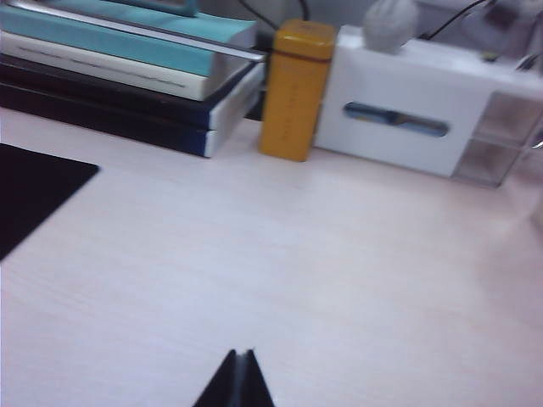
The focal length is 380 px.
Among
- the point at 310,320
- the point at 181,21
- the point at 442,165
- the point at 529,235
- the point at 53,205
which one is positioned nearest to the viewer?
the point at 310,320

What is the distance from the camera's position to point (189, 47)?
1.362 ft

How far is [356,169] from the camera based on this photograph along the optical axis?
45.4cm

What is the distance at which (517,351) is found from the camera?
0.892 feet

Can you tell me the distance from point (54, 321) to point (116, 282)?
4.3 centimetres

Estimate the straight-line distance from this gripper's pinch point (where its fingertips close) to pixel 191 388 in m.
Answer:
0.14

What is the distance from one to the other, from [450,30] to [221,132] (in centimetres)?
35.0

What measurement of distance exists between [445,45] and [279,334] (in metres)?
0.44

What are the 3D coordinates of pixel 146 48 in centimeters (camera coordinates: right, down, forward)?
(-14.1, -16.7, 42.1)

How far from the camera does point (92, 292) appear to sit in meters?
0.26

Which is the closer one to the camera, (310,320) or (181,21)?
(310,320)

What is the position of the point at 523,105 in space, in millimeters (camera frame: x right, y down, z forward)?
(260, -102, 409)

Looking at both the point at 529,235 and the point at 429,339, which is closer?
the point at 429,339

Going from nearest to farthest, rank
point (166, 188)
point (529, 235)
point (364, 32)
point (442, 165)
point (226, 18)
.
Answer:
point (166, 188), point (529, 235), point (364, 32), point (442, 165), point (226, 18)

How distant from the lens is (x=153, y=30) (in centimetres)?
42.6

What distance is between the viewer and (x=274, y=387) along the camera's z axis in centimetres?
22.3

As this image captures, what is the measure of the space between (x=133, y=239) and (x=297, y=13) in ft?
1.41

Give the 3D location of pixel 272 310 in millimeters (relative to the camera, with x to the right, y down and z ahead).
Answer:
(-2, 75, 268)

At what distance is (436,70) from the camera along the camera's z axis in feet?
1.33

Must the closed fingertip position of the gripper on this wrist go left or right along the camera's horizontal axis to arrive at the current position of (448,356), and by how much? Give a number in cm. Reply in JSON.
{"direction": "right", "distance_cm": 12.4}

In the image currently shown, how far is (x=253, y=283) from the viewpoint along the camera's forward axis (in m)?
0.28

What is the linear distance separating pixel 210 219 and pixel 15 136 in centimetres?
23.4

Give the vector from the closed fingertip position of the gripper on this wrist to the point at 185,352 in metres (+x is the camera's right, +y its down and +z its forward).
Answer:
(-0.046, 0.053, 0.137)

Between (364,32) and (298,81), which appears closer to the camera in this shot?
(298,81)

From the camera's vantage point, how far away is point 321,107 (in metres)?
0.45

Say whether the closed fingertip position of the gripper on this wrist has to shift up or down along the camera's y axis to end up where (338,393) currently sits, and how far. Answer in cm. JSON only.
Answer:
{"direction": "down", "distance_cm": 7.5}

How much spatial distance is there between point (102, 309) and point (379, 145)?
347mm
